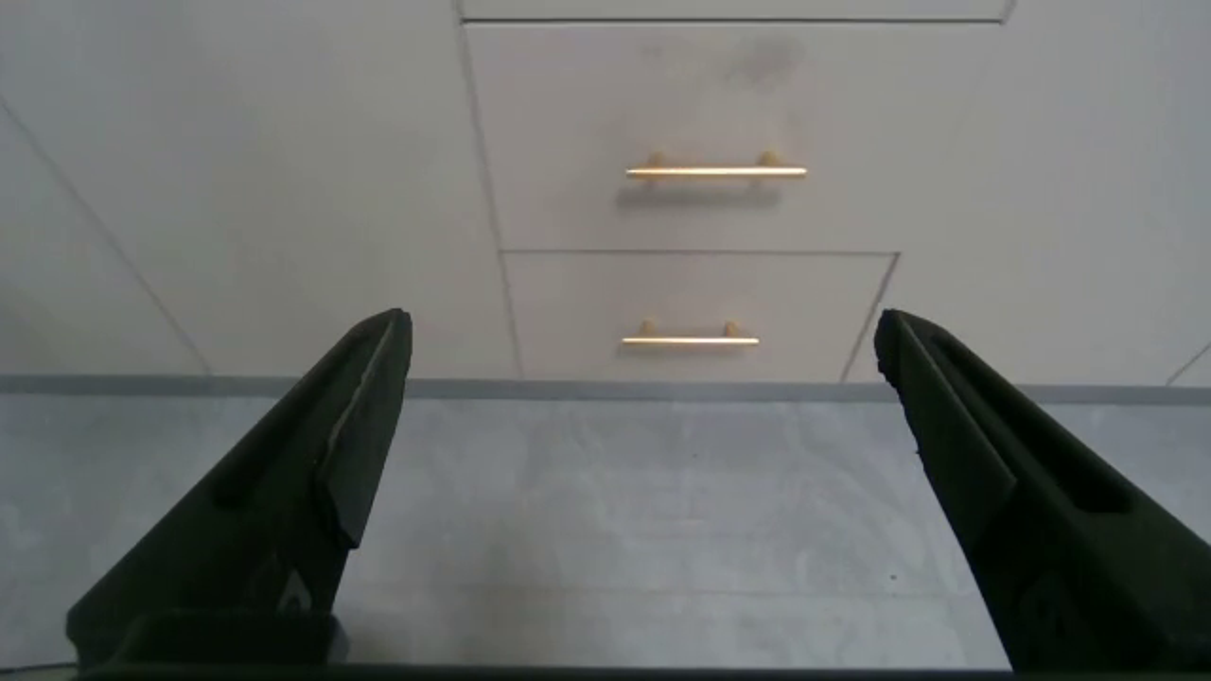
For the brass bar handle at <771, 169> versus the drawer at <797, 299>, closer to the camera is the brass bar handle.
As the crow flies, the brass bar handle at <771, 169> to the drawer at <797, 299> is 0.180 m.
